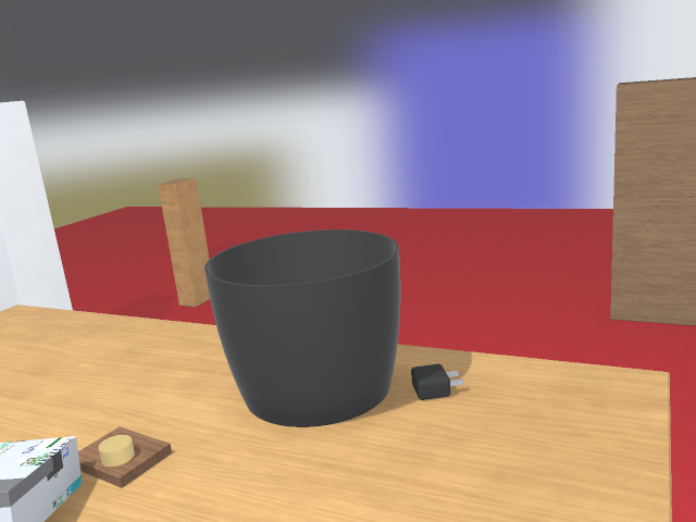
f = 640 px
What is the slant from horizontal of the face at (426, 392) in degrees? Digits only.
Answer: 88
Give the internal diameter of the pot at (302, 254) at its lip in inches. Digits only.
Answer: 9
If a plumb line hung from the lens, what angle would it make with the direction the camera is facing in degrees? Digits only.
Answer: 74
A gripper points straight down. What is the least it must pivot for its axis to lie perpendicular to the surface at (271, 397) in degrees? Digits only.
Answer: 78
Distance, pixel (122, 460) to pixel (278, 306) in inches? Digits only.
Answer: 9
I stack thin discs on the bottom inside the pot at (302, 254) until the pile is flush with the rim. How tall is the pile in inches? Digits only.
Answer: 7
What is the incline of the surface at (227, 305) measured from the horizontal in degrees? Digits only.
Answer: 88
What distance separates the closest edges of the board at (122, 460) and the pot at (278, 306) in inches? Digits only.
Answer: 4
